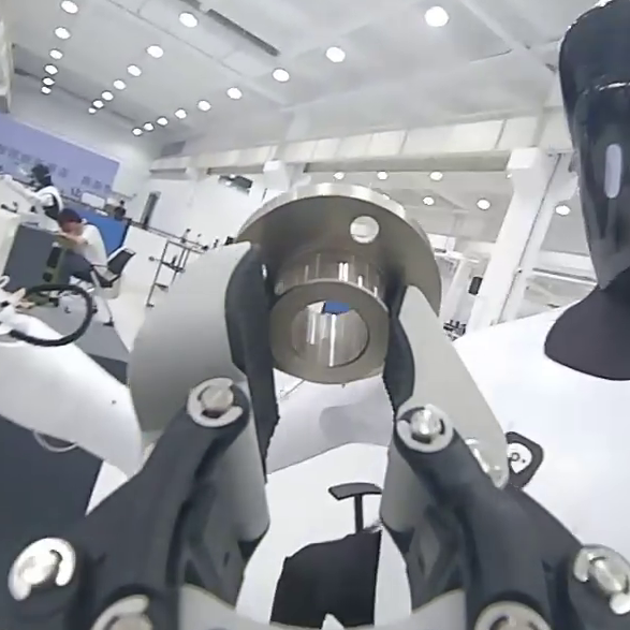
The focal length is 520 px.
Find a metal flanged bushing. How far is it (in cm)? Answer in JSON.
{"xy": [337, 248], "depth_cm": 12.7}
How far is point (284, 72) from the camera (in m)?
8.375
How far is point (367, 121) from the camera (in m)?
8.735
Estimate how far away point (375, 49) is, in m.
7.268
